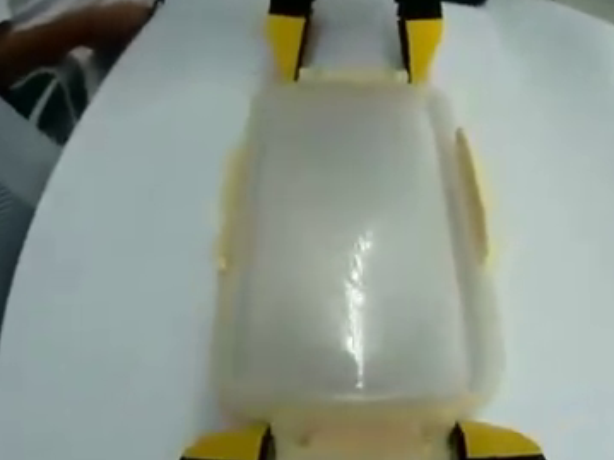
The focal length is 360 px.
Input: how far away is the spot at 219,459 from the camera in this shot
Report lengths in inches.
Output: 3.0 in
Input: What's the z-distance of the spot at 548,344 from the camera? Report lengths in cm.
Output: 12.6 cm
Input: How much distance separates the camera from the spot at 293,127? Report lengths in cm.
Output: 19.3 cm
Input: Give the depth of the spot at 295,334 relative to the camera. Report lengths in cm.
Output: 13.9 cm
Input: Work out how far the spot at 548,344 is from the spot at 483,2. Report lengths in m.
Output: 0.315 m
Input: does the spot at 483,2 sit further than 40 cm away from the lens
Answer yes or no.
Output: No
